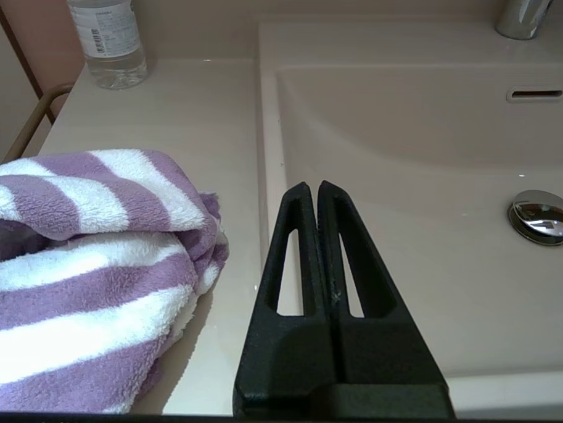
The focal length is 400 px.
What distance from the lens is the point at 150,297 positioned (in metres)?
0.223

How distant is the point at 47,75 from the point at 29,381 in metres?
0.479

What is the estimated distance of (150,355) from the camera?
0.681ft

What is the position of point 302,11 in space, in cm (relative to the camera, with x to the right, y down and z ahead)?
(2.5, -24.1, 48.5)

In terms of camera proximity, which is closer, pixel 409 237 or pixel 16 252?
pixel 16 252

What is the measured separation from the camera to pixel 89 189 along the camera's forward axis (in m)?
0.220

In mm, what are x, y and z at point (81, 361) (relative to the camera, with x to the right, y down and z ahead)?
(-95, 71, 188)

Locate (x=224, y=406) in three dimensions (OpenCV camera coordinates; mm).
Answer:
(-34, 117, 239)

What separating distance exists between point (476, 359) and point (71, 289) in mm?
297

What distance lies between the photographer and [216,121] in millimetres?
434

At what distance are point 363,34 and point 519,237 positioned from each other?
28.4 centimetres

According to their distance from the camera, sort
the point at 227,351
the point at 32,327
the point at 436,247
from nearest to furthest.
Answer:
the point at 32,327
the point at 227,351
the point at 436,247

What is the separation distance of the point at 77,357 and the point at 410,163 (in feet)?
1.326

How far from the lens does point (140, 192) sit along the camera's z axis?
24.0cm

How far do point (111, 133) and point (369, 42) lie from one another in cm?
29.9

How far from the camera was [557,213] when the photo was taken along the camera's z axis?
17.07 inches

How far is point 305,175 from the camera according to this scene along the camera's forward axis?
1.334ft

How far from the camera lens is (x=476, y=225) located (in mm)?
433

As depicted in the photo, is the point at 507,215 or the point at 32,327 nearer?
the point at 32,327

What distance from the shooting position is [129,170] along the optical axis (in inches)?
10.39

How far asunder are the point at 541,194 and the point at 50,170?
48.4 centimetres

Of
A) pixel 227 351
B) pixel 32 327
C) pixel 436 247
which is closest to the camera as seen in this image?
pixel 32 327
